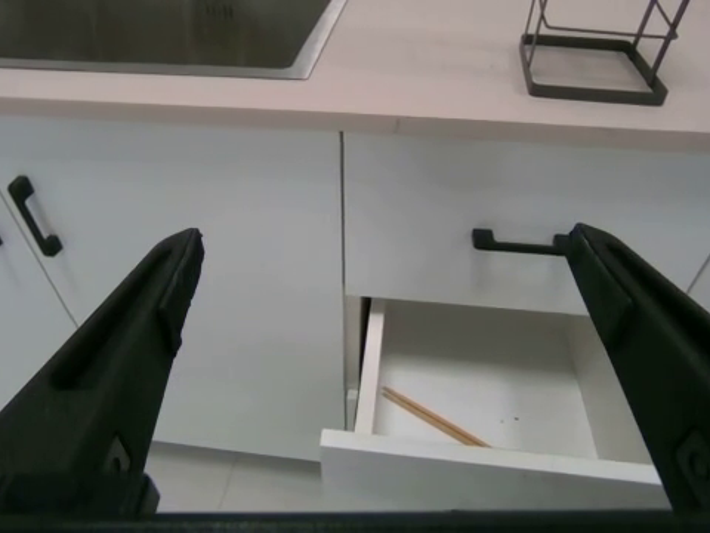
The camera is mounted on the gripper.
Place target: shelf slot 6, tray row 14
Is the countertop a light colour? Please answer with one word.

Yes

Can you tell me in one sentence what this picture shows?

A gripper's two black fingers are in front of white kitchen cabinets, with a lower drawer pulled open and a pair of thin wooden sticks inside it.

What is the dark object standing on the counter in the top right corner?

It's a dark rack or stand with a thin, open frame.

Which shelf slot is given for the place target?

Shelf slot 6

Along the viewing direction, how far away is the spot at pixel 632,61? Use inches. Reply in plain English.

The spot at pixel 632,61 is at a depth of 19.0 inches.

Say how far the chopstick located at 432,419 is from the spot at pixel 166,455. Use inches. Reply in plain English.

A straight line from the chopstick located at 432,419 to the spot at pixel 166,455 would be 21.6 inches long.

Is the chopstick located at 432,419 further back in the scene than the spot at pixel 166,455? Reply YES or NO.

NO

